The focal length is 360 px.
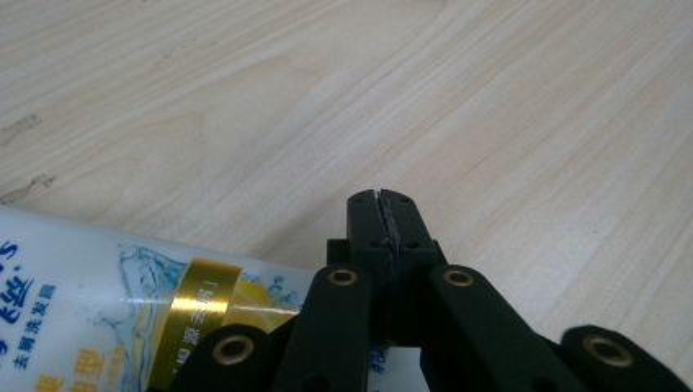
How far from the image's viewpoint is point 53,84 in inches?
5.61

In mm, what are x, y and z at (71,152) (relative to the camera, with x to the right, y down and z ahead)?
(-105, -17, 134)

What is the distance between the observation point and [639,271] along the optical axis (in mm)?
143

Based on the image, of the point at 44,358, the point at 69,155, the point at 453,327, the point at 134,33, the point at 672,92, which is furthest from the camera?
the point at 672,92

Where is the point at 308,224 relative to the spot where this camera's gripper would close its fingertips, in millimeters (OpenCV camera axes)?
(-24, 3, 21)

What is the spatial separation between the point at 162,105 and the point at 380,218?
0.357 feet

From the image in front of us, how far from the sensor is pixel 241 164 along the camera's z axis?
14.0cm

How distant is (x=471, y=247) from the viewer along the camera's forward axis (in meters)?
0.139

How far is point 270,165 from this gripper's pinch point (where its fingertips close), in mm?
52

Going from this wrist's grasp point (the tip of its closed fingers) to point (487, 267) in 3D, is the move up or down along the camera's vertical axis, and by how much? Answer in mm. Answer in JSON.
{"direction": "down", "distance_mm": 20}

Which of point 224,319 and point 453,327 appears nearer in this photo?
point 453,327

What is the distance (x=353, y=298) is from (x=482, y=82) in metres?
0.139

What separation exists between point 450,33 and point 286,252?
13.2cm

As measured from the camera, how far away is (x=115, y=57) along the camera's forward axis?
5.89 inches

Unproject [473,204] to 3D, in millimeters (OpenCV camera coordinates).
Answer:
(52, 4, 145)

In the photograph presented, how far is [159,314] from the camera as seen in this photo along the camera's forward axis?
0.088m

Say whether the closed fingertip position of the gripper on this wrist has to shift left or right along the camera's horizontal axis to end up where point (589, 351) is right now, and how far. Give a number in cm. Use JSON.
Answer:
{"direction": "right", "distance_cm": 2.8}

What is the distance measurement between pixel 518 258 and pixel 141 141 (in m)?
0.156

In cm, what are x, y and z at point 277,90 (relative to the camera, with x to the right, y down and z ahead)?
(-3.0, -4.6, 15.3)

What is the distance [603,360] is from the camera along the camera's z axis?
0.171 ft

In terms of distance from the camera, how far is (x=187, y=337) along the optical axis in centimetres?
8.8

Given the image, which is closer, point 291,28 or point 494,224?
point 494,224

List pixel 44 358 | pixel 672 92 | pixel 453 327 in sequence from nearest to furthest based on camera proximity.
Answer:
pixel 453 327, pixel 44 358, pixel 672 92

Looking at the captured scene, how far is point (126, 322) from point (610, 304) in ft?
0.543

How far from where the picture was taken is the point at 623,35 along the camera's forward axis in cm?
18.7

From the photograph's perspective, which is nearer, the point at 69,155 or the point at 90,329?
the point at 90,329
